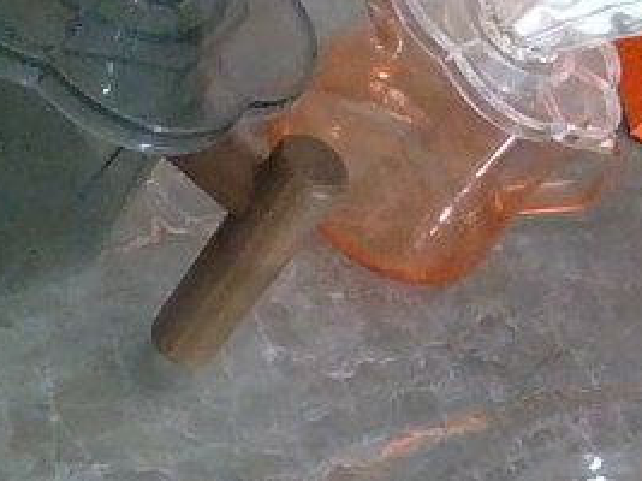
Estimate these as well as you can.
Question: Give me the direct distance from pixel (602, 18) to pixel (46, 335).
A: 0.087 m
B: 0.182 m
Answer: B

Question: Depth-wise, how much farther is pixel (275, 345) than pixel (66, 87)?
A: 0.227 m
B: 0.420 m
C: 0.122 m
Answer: C

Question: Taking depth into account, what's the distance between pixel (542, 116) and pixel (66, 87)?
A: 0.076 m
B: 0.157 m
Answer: B

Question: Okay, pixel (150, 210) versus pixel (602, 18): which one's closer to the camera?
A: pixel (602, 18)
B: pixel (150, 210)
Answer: A

